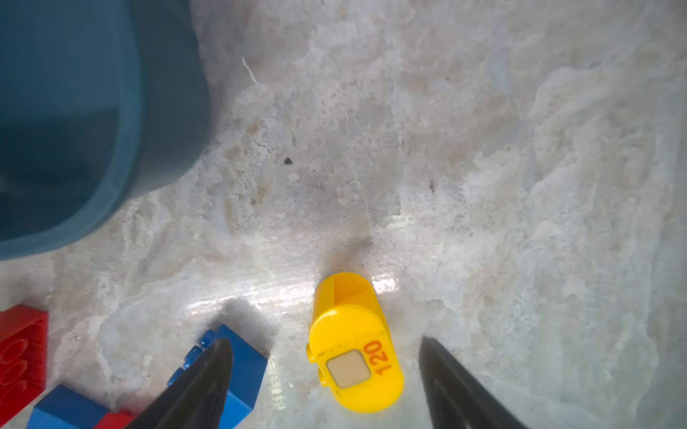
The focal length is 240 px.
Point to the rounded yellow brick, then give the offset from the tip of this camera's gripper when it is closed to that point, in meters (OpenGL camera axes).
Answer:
[353, 353], offset (0.015, -0.016, -0.029)

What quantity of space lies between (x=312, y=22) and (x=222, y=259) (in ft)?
0.41

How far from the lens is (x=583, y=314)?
145 mm

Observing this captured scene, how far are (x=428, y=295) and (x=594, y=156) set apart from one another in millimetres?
109

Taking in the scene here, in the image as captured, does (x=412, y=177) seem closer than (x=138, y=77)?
No

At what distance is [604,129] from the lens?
121 mm

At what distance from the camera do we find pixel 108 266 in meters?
0.15

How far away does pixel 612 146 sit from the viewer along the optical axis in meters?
0.12

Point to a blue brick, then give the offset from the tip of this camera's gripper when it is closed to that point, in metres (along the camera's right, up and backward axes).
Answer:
(249, 371), offset (-0.045, -0.038, -0.051)

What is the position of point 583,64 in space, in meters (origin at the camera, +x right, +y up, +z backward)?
(0.122, 0.067, -0.114)

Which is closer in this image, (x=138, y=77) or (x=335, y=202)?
(x=138, y=77)

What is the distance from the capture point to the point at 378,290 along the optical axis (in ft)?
0.48

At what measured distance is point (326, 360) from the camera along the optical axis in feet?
0.41

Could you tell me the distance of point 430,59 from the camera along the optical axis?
0.380 feet

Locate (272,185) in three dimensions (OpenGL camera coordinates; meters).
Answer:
(-0.030, 0.015, -0.132)

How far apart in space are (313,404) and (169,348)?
0.343 ft

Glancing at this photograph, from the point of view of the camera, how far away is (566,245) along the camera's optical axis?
0.14m

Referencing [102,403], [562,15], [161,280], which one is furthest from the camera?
[102,403]

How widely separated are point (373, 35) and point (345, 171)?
0.06 metres
